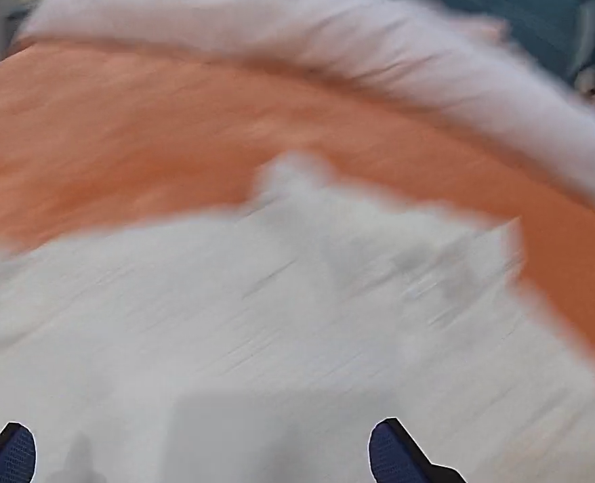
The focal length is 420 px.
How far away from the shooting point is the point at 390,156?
1.673ft

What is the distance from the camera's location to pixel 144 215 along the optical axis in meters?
0.308

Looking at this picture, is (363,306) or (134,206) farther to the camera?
(134,206)

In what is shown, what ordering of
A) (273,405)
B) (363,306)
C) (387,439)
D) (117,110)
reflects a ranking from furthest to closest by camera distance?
(117,110) > (363,306) > (273,405) > (387,439)

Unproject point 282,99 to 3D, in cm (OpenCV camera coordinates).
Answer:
(-1.4, -20.8, 59.1)

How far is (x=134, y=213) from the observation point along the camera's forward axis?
1.006 feet

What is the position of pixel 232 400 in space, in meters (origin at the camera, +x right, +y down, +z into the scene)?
(-0.026, 0.067, 0.167)

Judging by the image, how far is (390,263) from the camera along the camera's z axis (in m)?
0.262

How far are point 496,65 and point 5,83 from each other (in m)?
0.819

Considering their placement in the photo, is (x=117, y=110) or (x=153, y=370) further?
(x=117, y=110)

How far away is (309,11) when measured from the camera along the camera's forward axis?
656 mm

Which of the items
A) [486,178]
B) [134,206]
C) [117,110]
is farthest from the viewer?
[486,178]

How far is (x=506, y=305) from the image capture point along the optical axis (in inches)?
10.64

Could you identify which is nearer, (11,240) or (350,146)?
(11,240)

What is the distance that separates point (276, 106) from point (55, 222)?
1.201ft

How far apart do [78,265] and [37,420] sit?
0.104 metres

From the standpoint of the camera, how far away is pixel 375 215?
11.38 inches

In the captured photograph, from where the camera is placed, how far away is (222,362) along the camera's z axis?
0.181 meters

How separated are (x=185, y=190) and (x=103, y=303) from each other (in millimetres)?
157

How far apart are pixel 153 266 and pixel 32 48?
2.437 feet

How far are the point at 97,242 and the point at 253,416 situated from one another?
0.509ft

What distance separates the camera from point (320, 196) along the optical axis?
0.920ft

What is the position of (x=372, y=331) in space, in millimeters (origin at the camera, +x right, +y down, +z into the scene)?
(42, 48, 227)
